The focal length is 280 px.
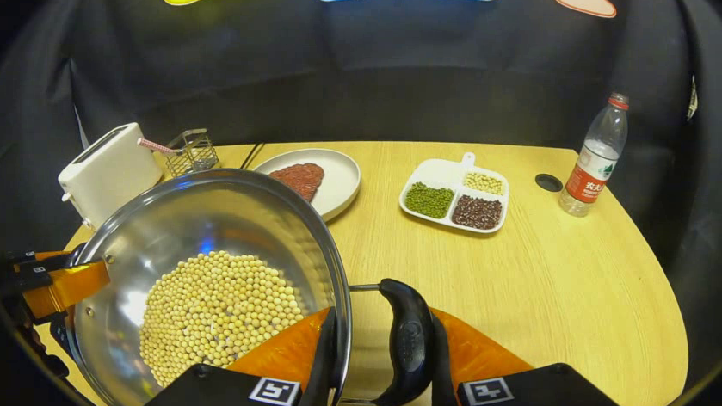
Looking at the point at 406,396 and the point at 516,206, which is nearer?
the point at 406,396

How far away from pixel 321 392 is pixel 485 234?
34.5 centimetres

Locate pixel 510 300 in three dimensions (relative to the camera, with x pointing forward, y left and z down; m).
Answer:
(0.271, -0.172, 0.132)

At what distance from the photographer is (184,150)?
0.447 metres

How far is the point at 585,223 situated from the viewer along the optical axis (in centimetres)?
34.2

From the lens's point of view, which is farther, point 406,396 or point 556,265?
point 556,265

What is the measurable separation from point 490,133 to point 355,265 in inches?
17.78

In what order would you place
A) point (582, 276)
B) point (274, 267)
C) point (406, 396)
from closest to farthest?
point (406, 396) < point (274, 267) < point (582, 276)

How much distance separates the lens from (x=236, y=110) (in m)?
0.595

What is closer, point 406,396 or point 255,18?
point 406,396

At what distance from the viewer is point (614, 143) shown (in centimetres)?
26.0

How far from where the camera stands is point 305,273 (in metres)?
0.197

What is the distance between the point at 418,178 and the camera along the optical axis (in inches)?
17.68

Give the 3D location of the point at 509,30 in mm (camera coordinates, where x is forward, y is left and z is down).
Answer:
(390, -290, -391)

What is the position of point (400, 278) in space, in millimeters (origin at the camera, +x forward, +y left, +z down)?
(321, -47, 104)

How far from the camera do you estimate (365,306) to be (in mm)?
294

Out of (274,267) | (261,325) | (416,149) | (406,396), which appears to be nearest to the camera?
(406,396)

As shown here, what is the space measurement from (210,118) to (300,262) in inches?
24.46

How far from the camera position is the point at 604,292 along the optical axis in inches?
9.45

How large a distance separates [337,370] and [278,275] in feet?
0.436

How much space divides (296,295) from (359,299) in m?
0.121

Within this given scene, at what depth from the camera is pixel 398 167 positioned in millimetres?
510

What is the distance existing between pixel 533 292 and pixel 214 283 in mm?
346
